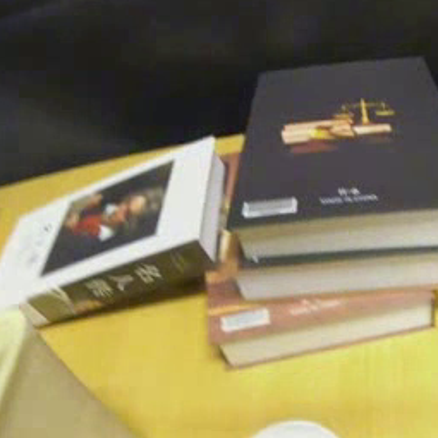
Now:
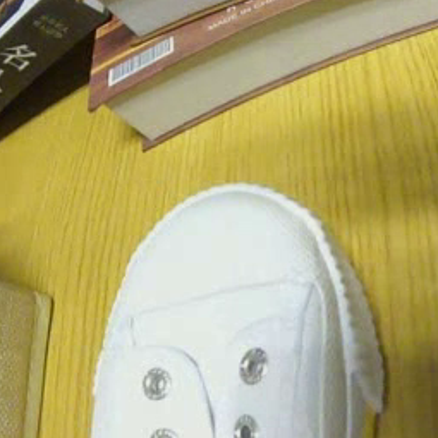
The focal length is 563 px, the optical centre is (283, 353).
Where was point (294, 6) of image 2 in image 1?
[342, 312]
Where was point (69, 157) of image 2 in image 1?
[166, 355]
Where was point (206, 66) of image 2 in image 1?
[284, 334]
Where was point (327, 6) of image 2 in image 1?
[358, 313]
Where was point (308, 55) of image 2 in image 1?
[337, 336]
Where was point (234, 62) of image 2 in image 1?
[298, 334]
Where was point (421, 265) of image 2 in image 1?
out of view
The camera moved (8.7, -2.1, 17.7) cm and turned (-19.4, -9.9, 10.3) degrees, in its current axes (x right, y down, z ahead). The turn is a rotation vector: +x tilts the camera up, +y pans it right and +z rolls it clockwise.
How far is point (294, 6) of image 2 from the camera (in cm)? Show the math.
Same point in image 1: (342, 312)
Lens distortion: too large to triangulate
Depth by eye: about 18.2 cm
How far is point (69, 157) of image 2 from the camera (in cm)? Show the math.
Same point in image 1: (166, 355)
Lens distortion: too large to triangulate
Depth by eye: about 29.2 cm
